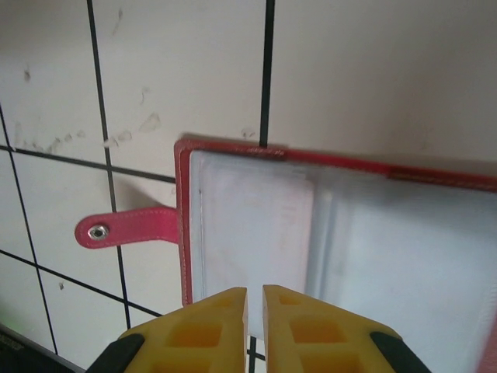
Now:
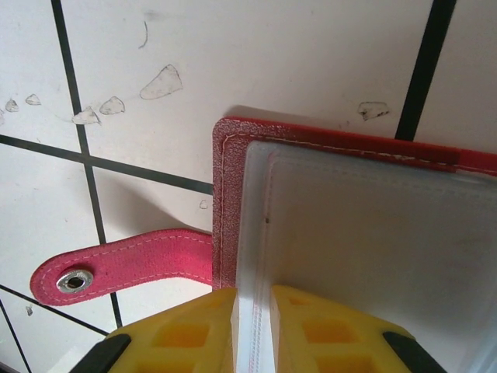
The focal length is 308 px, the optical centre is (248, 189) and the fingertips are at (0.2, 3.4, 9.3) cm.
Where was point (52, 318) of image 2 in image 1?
[77, 290]
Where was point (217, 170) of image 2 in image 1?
[177, 170]
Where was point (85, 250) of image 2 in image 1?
[105, 214]
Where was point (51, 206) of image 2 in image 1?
[85, 200]
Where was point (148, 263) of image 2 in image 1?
[141, 229]
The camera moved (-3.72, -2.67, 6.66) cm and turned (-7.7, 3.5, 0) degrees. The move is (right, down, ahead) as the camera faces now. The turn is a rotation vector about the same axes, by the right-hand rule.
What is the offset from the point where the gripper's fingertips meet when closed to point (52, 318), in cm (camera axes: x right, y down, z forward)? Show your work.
Same point in image 1: (77, 290)
Lens distortion: small
Corrected for the turn = (77, 290) rotated by (7.7, -3.5, 0) degrees = (58, 249)
Disparity in y = 249 − 318 = -69 px
Pixels from centre = 249 − 189 = 60 px
Depth = (focal length × move down − pixels from centre × move ahead) ÷ disparity = (308 × (-2.67) − 60 × 6.66) ÷ (-69) = (-822.36 − 399.6) ÷ (-69) = -1221.96 ÷ (-69) = 17.7 cm
Right of the camera ≈ -11.4 cm
Down from the camera ≈ 7.5 cm
Offset = (right, down, depth) − fingertips = (-11.4, 7.5, 17.7) − (0.2, 3.4, 9.3) = (-11.6, 4.1, 8.4) cm
Would the fingertips close on that exact spot? no
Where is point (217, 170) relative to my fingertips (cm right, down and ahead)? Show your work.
Same point in image 1: (177, 170)
Lens distortion: small
Corrected for the turn = (177, 170) rotated by (7.7, -3.5, 0) degrees = (155, 127)
Disparity in x = 155 − 217 = -62 px
Pixels from centre = 155 − 248 = -93 px
Depth = (focal length × move right − pixels from centre × move ahead) ÷ disparity = (308 × (-3.72) − (-93) × 6.66) ÷ (-62) = (-1145.76 − (-619.38)) ÷ (-62) = -526.38 ÷ (-62) = 8.5 cm
Right of the camera = (x − centre x) × depth ÷ focal length = (217 − 248) × 8.5 ÷ 308 = -0.9 cm
Down from the camera = (y − centre y) × depth ÷ focal length = (170 − 189) × 8.5 ÷ 308 = -0.5 cm
Offset = (right, down, depth) − fingertips = (-0.9, -0.5, 8.5) − (0.2, 3.4, 9.3) = (-1.1, -3.9, -0.8) cm
Would the fingertips close on that exact spot? no
